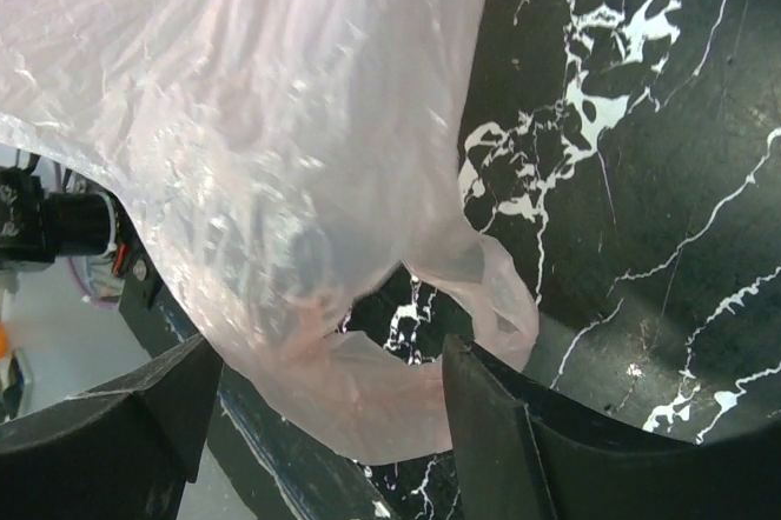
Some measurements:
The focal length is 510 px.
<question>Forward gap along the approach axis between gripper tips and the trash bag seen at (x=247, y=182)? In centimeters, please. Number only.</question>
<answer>2.6</answer>
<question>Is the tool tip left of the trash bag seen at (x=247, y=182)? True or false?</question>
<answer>false</answer>
